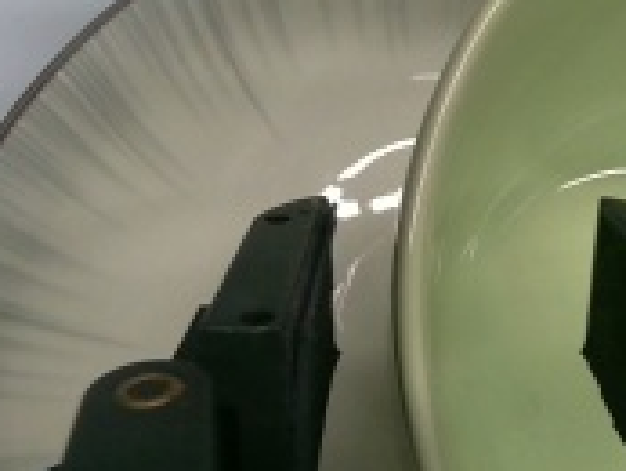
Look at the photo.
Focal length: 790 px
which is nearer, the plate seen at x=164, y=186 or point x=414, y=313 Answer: Point x=414, y=313
